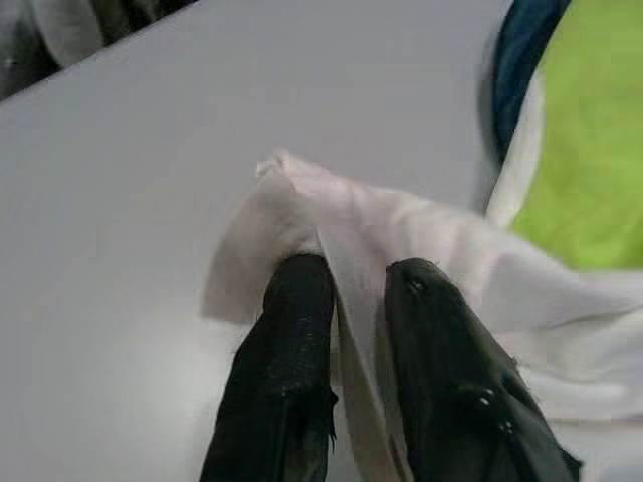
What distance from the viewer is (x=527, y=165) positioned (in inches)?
7.52

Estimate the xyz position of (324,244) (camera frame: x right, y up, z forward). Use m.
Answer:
(0.000, 0.000, 0.090)

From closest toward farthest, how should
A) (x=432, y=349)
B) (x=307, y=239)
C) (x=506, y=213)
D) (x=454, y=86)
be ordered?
1. (x=432, y=349)
2. (x=307, y=239)
3. (x=506, y=213)
4. (x=454, y=86)

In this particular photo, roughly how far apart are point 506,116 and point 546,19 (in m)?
0.055

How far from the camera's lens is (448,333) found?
6.6 cm

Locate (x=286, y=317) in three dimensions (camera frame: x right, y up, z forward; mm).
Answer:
(-6, -12, 68)

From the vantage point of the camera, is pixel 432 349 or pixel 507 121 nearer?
pixel 432 349

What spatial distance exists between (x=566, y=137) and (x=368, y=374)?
162 millimetres

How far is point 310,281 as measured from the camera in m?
0.077

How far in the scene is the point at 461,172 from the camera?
214 millimetres

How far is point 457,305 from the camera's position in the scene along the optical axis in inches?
2.85

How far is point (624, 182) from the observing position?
0.544 feet

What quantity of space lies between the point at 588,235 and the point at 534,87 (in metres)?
0.081

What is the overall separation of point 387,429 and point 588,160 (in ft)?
0.520

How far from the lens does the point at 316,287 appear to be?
7.6 centimetres

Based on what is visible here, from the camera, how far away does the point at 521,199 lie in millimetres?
189

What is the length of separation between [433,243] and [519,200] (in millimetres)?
84

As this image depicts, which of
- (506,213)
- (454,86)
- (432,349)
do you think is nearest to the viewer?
(432,349)

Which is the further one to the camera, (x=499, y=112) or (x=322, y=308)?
(x=499, y=112)

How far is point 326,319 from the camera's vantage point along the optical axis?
7.1cm

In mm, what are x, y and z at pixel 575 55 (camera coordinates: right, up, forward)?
(117, 88, 192)

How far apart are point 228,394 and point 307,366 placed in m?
0.012

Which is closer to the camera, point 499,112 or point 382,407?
point 382,407
